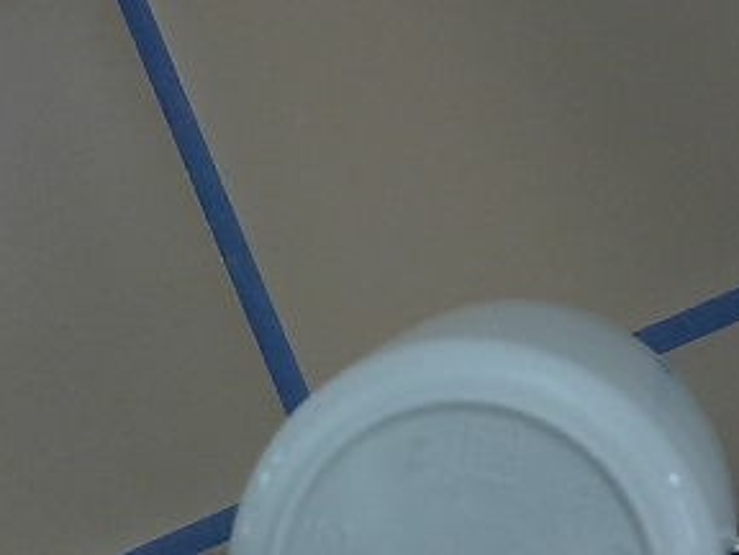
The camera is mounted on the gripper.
### Judging by depth only, is pixel (588, 312) nearer to the viewer than pixel (642, 378)?
No

### What's the 3D distance pixel (273, 265) to pixel (588, 312)?
108 mm

### If you measured from the camera, how much farther would pixel (119, 468) be than pixel (309, 427)?
261 mm

### How far is pixel (594, 515) from me, looking through this camera?
143 mm

### Checking: how far is pixel (391, 265) from my camera right now?
406 mm

### Camera distance of pixel (273, 265)?
411 mm

### How far apart are pixel (119, 468) and pixel (594, 515) in real space, point to point?
292 mm

